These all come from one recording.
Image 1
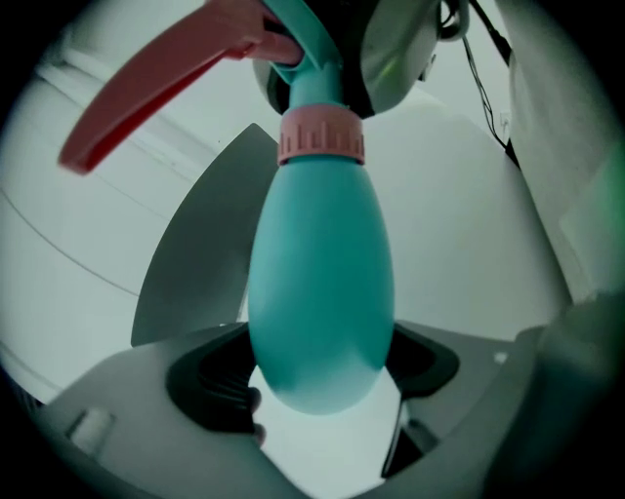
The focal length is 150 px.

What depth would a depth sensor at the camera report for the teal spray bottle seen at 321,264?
6.0 cm
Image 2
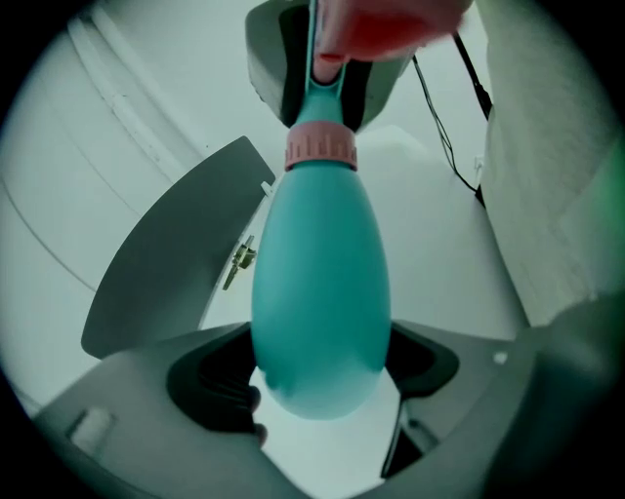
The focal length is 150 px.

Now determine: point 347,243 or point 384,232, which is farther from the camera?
point 384,232
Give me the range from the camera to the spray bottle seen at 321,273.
6.1 cm
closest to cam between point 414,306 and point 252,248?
point 414,306
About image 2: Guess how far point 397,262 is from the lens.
18.2 cm
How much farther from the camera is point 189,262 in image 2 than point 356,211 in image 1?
22.4 cm
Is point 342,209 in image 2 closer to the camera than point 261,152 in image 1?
yes
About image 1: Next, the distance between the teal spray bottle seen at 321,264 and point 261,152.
57.6 cm
